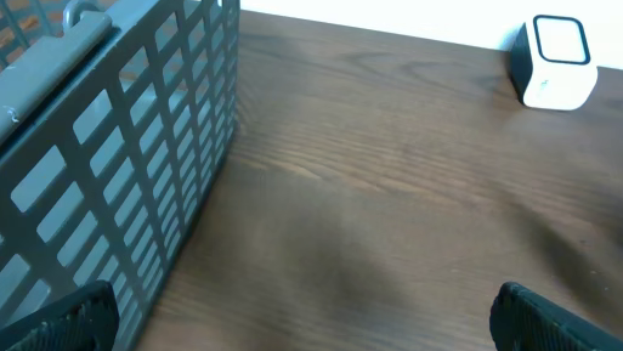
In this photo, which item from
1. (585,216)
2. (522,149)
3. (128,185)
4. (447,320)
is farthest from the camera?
(522,149)

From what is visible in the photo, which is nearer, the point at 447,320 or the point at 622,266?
the point at 447,320

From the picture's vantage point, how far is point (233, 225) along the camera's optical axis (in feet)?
1.34

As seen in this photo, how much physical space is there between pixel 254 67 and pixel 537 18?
411mm

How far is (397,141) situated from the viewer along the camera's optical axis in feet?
1.65

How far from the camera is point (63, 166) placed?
153 mm

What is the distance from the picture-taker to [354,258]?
1.300 feet

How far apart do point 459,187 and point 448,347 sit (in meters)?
0.18

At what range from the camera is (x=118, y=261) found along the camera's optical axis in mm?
237

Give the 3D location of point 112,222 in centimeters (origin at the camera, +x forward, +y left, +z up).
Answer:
(21.1, 10.8, -2.6)

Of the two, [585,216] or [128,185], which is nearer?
[128,185]

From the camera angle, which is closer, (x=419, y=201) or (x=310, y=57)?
(x=419, y=201)

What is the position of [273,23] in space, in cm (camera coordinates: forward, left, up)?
(65.8, 6.4, 25.7)

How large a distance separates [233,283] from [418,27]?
515 mm

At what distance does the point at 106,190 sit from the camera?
206 millimetres

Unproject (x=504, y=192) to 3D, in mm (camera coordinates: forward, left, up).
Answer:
(465, -225, -20)

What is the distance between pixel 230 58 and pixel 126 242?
0.605 feet

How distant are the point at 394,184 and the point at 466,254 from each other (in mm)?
108

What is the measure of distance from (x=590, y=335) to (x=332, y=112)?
1.547ft

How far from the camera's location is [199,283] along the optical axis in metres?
0.37

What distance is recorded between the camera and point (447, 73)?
0.60 meters

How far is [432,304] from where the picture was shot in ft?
1.23

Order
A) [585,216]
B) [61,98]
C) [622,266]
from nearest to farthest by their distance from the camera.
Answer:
1. [61,98]
2. [622,266]
3. [585,216]
